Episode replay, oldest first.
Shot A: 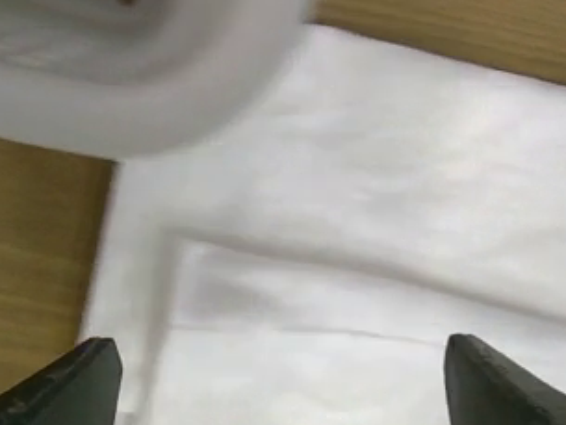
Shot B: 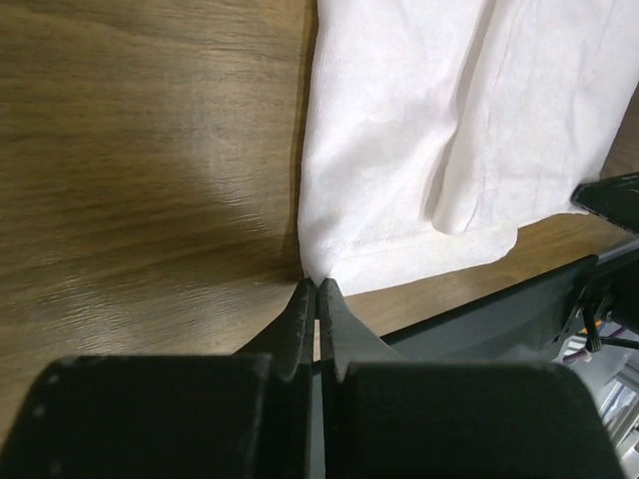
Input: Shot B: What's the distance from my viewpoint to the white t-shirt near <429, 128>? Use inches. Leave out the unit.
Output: 6
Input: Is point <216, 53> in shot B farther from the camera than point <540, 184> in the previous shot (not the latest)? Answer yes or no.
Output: No
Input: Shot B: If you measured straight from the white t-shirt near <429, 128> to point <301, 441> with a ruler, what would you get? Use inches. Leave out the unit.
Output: 5
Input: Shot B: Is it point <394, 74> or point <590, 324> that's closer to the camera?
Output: point <394, 74>
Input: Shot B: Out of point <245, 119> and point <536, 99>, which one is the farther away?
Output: point <536, 99>
